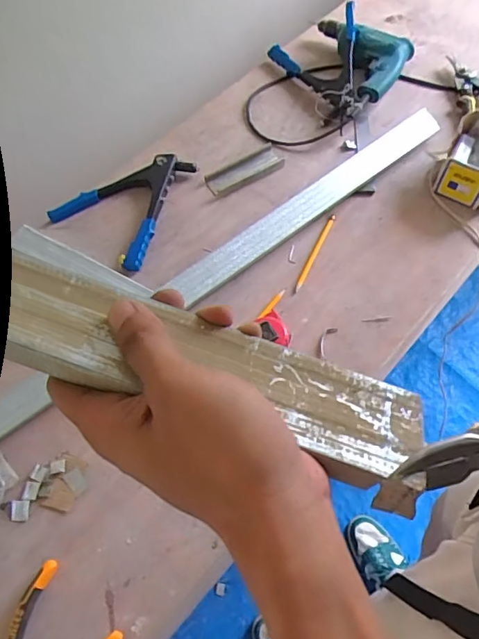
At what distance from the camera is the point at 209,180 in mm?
916

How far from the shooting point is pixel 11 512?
0.644 meters

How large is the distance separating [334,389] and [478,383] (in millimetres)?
1406

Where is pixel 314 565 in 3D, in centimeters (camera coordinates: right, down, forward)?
(2.6, 8.5, 16.9)

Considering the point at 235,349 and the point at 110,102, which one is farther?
the point at 110,102

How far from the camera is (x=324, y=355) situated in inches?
28.75

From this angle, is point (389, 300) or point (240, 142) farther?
point (240, 142)

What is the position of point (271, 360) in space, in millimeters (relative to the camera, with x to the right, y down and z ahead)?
(15, 19, 233)

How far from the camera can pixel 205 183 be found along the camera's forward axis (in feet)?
3.010

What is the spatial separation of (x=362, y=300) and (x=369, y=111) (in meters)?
0.421

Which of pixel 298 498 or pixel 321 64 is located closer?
pixel 298 498

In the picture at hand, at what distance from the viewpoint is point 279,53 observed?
106.1cm

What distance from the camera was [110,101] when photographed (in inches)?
60.25

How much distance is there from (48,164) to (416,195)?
1244 mm

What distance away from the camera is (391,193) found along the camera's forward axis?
881mm

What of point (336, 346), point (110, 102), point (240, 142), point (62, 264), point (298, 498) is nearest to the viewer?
point (298, 498)

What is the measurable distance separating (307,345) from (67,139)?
122.3 cm

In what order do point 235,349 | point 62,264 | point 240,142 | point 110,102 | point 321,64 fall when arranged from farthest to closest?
point 110,102, point 321,64, point 240,142, point 62,264, point 235,349

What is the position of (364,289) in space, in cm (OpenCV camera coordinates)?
(20.3, -4.8, 79.3)

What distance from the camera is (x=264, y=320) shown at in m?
0.732

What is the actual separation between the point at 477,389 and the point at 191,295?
3.487 feet

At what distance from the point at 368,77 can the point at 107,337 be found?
958 mm

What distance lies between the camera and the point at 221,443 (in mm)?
173
